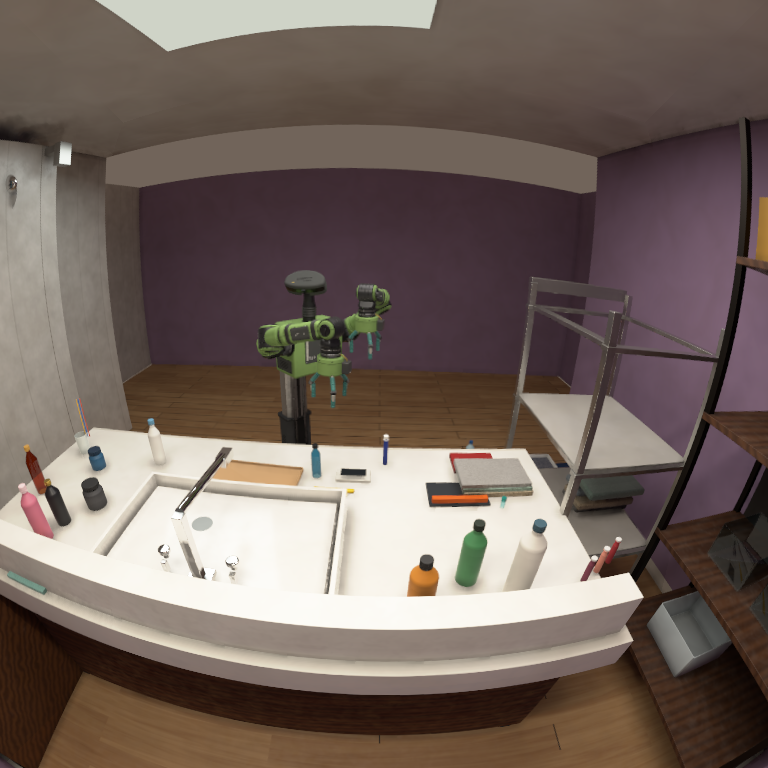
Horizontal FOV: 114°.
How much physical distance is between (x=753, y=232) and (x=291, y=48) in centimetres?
232.5

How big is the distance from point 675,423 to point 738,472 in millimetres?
580

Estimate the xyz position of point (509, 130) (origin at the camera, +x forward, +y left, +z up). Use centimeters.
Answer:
(231.1, -92.0, 185.9)

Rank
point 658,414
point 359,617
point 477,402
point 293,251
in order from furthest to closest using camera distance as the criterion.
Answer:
point 293,251
point 477,402
point 658,414
point 359,617

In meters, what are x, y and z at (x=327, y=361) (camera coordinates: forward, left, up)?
(1.116, 0.164, 0.065)

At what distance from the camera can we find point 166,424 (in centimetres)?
353.6

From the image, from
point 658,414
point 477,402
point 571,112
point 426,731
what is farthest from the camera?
point 477,402

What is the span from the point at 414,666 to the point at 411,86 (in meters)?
2.499

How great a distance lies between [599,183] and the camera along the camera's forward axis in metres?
2.560

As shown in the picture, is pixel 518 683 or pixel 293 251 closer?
pixel 518 683

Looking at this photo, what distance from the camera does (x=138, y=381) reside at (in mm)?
4580

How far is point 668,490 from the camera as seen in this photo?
6.052ft

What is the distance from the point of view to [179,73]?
128.4 centimetres

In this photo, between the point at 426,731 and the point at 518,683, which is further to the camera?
the point at 426,731

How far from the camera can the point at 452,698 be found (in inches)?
38.25

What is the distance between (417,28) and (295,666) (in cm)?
210.4

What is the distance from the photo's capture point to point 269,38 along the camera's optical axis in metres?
1.111

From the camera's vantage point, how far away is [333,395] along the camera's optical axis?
1.126 metres

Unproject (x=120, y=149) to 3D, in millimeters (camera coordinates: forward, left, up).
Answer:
(2308, 2228, 1983)

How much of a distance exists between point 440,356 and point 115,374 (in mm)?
4011

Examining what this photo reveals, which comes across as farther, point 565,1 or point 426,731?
point 426,731

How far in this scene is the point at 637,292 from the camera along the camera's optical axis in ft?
7.335

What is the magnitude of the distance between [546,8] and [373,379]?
4414 millimetres
